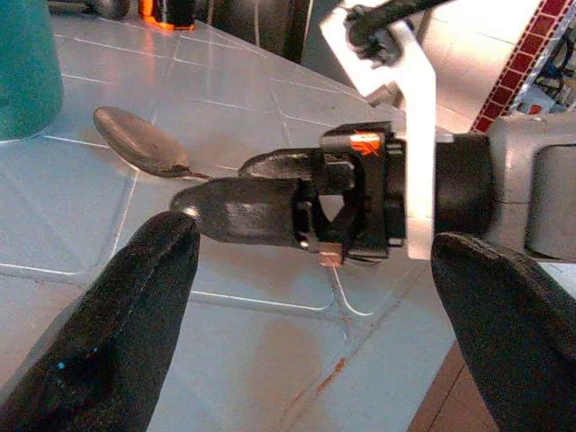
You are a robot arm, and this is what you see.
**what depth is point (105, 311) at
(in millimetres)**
Roughly 61 millimetres from the viewpoint.

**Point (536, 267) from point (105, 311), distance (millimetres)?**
It's about 83 millimetres.

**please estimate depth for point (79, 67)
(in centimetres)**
33.5 centimetres or so.

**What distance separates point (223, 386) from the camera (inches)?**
5.1 inches.

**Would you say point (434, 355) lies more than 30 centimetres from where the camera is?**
No.

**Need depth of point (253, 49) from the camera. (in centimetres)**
I'd estimate 51.9 centimetres.

